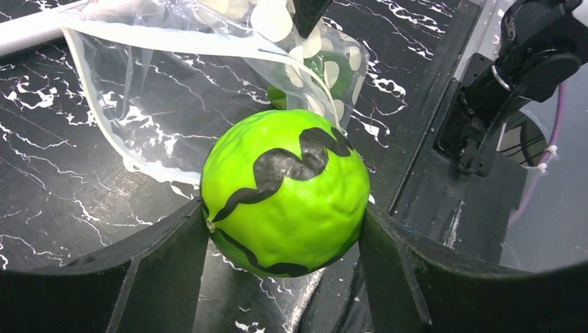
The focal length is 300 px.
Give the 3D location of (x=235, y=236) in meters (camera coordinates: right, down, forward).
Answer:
(-0.020, 0.026, 0.115)

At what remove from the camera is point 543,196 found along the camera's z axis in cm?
35.4

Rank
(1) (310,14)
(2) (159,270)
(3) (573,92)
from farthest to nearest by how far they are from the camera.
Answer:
1. (3) (573,92)
2. (1) (310,14)
3. (2) (159,270)

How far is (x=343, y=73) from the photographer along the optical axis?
0.27 metres

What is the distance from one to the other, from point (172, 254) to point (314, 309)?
0.20 meters

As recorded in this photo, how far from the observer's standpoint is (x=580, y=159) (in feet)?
1.28

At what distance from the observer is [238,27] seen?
20.7cm

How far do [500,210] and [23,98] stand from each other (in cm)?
51.1

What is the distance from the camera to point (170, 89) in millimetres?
322

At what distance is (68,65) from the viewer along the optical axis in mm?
312

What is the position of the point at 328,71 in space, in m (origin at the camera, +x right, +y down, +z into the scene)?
(0.034, -0.084, 0.259)

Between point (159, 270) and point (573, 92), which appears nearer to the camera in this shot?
point (159, 270)

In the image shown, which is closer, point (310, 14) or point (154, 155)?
point (310, 14)

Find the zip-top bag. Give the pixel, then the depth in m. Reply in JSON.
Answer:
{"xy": [160, 89], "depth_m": 0.320}

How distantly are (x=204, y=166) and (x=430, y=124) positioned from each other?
329mm

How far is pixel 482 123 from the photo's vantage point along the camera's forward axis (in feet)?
1.21

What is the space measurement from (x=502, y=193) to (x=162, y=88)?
1.314 feet

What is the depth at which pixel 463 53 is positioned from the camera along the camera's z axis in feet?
1.47
